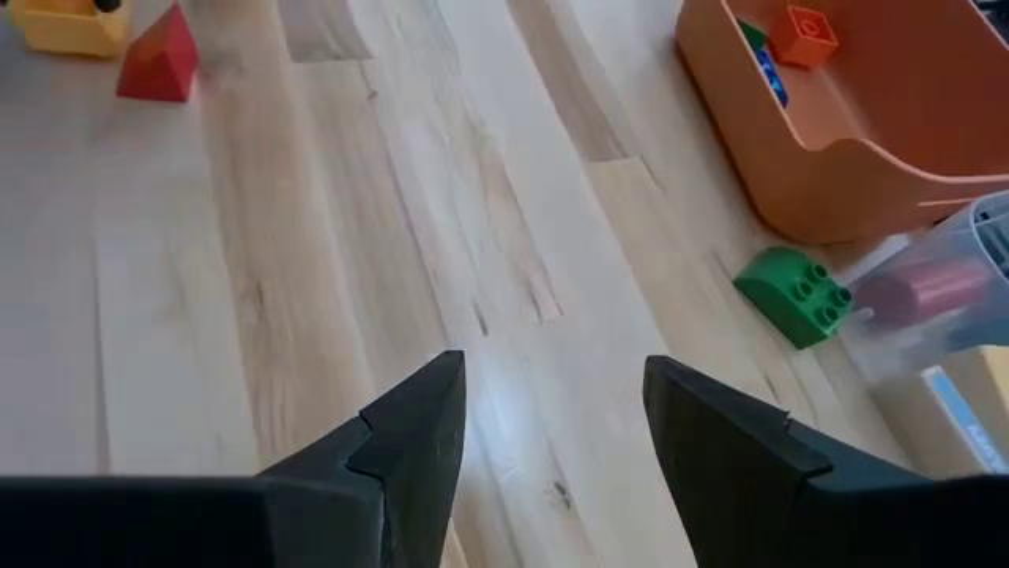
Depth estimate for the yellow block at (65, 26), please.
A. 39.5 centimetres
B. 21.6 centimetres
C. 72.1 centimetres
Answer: B
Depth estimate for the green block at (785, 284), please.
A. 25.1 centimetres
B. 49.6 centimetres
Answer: A
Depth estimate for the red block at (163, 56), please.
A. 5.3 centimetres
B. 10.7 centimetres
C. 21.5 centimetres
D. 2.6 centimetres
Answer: C
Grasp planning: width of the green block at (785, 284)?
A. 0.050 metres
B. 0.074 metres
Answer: A
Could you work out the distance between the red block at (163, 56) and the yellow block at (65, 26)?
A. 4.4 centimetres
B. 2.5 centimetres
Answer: A
